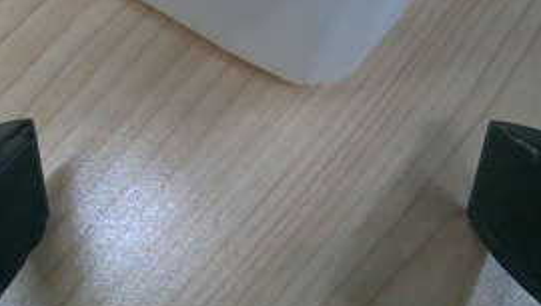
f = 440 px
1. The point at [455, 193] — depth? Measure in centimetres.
10.6
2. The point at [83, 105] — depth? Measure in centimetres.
10.4
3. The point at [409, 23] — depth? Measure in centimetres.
12.2
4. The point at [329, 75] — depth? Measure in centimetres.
10.2
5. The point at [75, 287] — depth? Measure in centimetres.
8.9
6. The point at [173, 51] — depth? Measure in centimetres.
11.2
